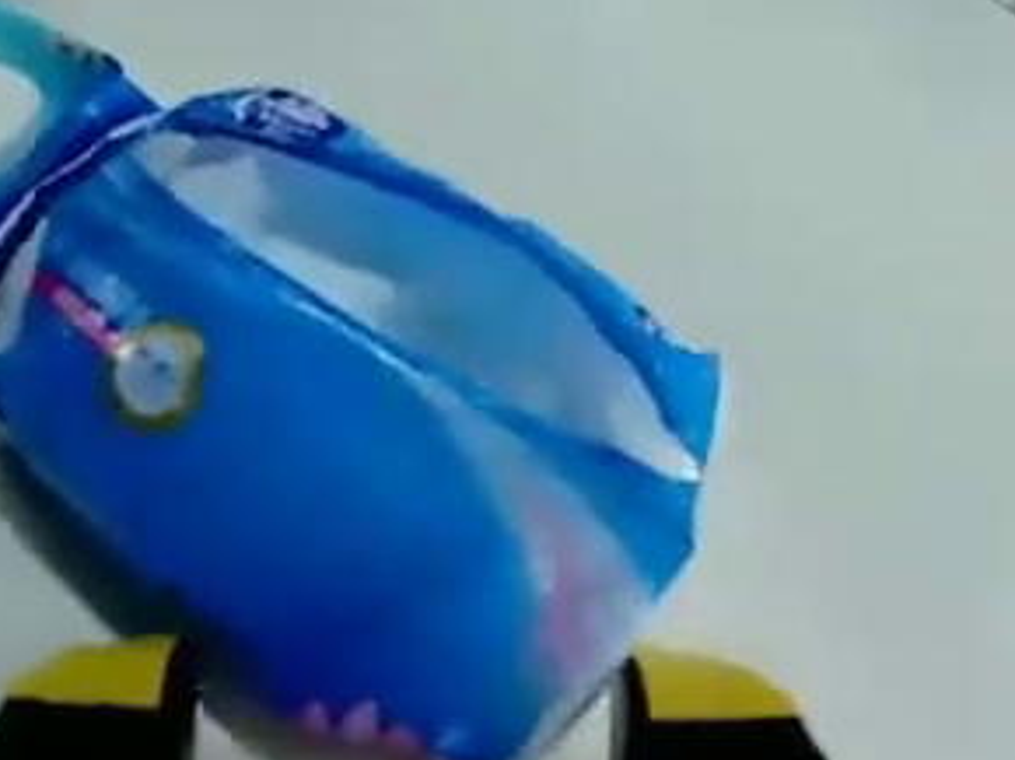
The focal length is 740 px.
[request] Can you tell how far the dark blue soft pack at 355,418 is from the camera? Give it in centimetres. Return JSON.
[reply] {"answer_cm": 10.4}
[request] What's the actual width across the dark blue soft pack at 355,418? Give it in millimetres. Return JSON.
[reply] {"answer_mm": 80}
